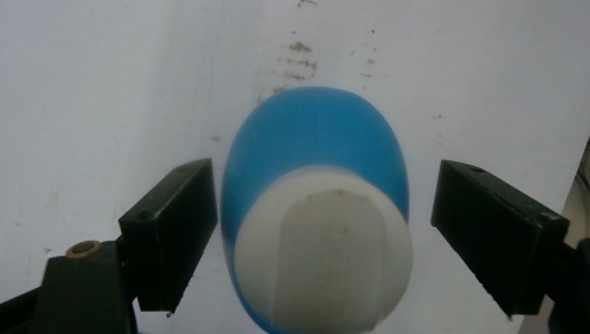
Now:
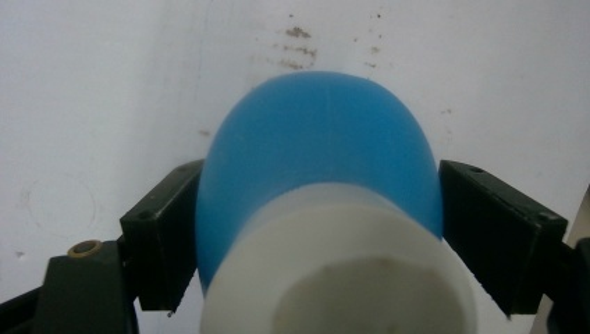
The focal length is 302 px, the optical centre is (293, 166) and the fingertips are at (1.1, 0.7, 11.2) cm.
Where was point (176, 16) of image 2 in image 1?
[189, 33]
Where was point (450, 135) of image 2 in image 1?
[440, 138]
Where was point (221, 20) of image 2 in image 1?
[231, 37]
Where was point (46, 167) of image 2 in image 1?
[72, 170]
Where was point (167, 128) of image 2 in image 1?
[182, 134]
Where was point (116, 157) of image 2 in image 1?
[134, 161]
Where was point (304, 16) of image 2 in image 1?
[305, 32]
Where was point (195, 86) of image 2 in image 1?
[207, 96]
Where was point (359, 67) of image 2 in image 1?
[356, 77]
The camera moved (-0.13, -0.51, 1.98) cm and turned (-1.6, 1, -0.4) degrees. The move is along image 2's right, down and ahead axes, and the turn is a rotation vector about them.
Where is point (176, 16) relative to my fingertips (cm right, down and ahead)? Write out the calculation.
Same point in image 1: (189, 33)
Lens distortion: small
With the camera's turn undone = (189, 33) rotated by (1.6, -1, 0.4) degrees = (183, 21)
Shift in x = 183 - 176 = 7 px, too small to triangulate
Estimated depth ≈ 20.2 cm
Right of the camera ≈ -7.9 cm
Down from the camera ≈ -10.2 cm
Offset = (right, down, depth) - fingertips = (-7.9, -10.2, 20.2) - (1.1, 0.7, 11.2) = (-9.0, -10.9, 9.0) cm
Would the fingertips close on that exact spot? no
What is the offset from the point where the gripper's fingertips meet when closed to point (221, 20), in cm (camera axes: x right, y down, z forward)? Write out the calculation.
Same point in image 1: (231, 37)
Lens distortion: small
With the camera's turn undone = (231, 37) rotated by (1.6, -1, 0.4) degrees = (226, 26)
Shift in y = 26 - 20 = 6 px, too small to triangulate
Estimated depth ≈ 20.2 cm
Right of the camera = (x - centre x) × depth / focal length = (221 - 293) × 20.2 / 302 = -4.8 cm
Down from the camera = (y - centre y) × depth / focal length = (20 - 166) × 20.2 / 302 = -9.8 cm
Offset = (right, down, depth) - fingertips = (-4.8, -9.8, 20.2) - (1.1, 0.7, 11.2) = (-5.9, -10.5, 9.0) cm
Would the fingertips close on that exact spot? no
